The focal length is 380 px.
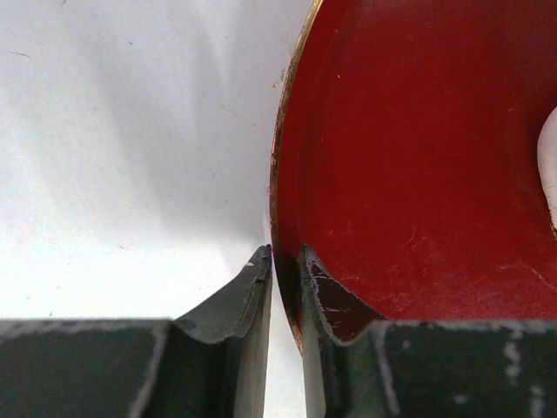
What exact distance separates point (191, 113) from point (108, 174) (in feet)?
0.139

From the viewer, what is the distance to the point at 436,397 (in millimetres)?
29

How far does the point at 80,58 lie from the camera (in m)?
0.148

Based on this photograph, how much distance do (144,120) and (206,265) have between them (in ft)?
0.211

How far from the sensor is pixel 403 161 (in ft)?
0.476

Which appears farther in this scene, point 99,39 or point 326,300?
point 99,39

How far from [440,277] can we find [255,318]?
0.336ft

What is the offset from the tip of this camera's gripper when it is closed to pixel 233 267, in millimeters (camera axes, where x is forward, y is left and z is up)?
(11, 21, -6)

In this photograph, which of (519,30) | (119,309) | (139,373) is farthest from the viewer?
(119,309)

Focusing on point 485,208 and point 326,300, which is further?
point 485,208

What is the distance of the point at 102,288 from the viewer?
6.33 inches

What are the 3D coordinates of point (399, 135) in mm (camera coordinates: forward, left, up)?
(143, -46, 28)

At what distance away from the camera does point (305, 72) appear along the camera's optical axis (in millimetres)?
133

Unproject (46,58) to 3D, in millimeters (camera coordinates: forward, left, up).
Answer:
(148, 91, 59)

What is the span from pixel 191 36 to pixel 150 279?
10.1 centimetres

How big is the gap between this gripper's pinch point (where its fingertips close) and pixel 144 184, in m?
0.065

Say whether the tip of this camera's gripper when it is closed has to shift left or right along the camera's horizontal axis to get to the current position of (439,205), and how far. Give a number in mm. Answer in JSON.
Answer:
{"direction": "right", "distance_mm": 63}

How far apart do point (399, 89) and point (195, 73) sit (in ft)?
0.261

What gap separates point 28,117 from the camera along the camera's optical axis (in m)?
0.151

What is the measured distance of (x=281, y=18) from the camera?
147mm

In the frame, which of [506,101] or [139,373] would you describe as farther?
[506,101]

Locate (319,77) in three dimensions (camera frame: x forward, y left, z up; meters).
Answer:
(0.137, -0.015, 0.048)

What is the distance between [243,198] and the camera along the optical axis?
0.156 m

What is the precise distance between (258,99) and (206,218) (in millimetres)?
53

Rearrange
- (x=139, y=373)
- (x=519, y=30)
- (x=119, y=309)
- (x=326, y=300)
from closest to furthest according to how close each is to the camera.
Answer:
(x=139, y=373) < (x=326, y=300) < (x=519, y=30) < (x=119, y=309)

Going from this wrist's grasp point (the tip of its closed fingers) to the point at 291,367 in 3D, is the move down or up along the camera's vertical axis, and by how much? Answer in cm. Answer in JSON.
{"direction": "down", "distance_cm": 5.2}

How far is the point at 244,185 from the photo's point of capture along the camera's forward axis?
15.6 cm
